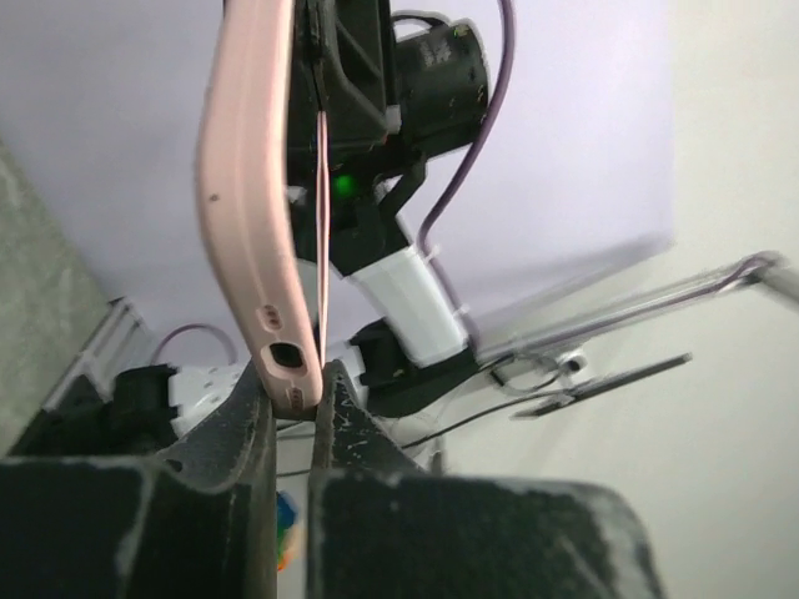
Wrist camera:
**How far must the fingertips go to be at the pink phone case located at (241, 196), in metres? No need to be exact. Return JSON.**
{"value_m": 0.08}

